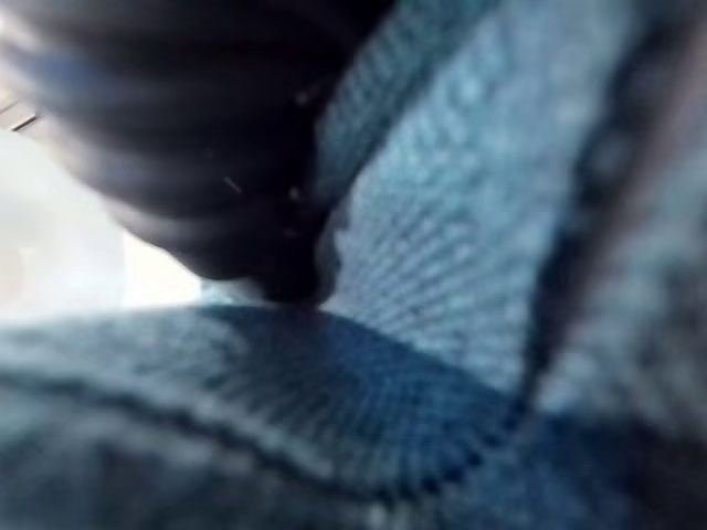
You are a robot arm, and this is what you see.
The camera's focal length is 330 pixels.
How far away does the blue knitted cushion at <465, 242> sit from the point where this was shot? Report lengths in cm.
I'd estimate 5.6 cm.
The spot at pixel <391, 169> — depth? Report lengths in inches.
It's 2.4 in away.
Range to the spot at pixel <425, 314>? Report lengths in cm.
Approximately 6.2 cm.
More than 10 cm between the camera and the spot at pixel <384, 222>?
No
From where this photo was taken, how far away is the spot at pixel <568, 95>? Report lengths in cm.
Maybe 4.1 cm.
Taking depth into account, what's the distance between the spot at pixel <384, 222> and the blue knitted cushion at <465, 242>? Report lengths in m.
That's roughly 0.017 m.
